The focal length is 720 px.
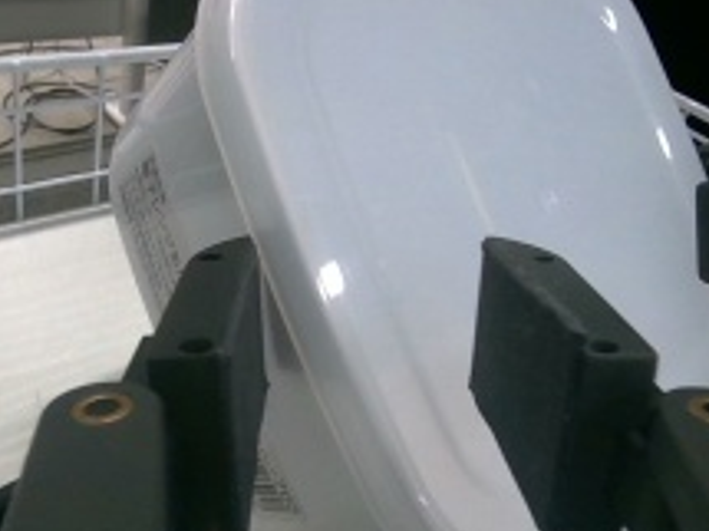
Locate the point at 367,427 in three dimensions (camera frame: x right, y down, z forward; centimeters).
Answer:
(0.2, 2.7, 11.9)

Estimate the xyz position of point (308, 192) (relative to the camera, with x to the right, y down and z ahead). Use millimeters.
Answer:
(-8, -12, 126)

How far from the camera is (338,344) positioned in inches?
4.69

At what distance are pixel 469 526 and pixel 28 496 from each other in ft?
0.285

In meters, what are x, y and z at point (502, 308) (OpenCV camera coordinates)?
(0.020, 0.006, 0.099)

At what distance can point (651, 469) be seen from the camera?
7.2 centimetres

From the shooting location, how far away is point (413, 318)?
134 mm

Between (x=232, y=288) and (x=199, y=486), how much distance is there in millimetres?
27

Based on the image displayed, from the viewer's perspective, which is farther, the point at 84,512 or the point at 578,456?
the point at 578,456

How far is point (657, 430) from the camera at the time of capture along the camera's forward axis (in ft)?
0.238

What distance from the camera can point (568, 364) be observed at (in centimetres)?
7.9

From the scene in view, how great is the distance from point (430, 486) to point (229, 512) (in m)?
0.047

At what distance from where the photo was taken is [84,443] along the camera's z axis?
6.6cm

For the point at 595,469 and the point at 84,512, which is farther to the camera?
the point at 595,469

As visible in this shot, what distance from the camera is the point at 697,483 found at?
0.062 m

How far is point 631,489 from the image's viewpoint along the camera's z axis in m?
0.076

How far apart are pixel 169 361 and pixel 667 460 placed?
0.172 ft

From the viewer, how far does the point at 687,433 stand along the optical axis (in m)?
0.069
